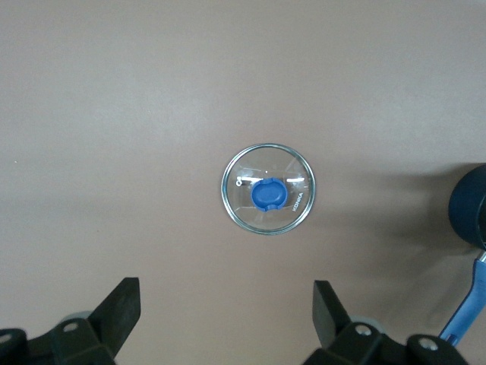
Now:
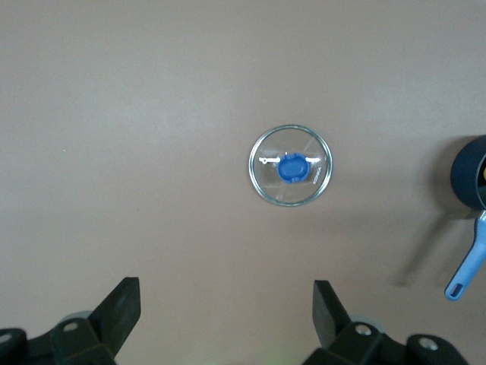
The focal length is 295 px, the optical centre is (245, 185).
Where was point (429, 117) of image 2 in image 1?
[427, 140]
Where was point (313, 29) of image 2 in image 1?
[298, 34]
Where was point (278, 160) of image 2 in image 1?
[254, 181]
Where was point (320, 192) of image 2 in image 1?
[300, 219]
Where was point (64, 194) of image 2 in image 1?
[15, 209]
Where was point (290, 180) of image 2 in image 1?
[265, 208]
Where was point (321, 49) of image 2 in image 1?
[307, 57]
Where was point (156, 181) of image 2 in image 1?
[118, 199]
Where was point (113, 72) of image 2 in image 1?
[70, 75]
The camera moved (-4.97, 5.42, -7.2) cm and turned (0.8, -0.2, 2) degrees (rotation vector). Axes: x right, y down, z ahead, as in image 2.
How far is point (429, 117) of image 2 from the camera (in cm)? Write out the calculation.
Same point in image 1: (427, 140)
Lens distortion: small
Corrected for the turn = (427, 140) rotated by (-0.8, 0.2, -2) degrees = (426, 138)
Parallax in y = 138 − 117 = 21 px
Pixels from centre = 138 − 185 = -47 px
Depth = (focal length × move down − pixels from centre × move ahead) / parallax = (295 × 5.42 − (-47) × (-7.2)) / 21 = (1598.9 − 338.4) / 21 = 1260.5 / 21 = 60.0 cm
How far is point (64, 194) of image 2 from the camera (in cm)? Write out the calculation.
Same point in image 1: (15, 209)
Lens distortion: small
Corrected for the turn = (15, 209) rotated by (-0.8, 0.2, -2) degrees = (17, 221)
Parallax in x = 17 − 64 = -47 px
Pixels from centre = 17 − 245 = -228 px
Depth = (focal length × move right − pixels from centre × move ahead) / parallax = (295 × (-4.97) − (-228) × (-7.2)) / (-47) = (-1466.15 − 1641.6) / (-47) = -3107.75 / (-47) = 66.1 cm
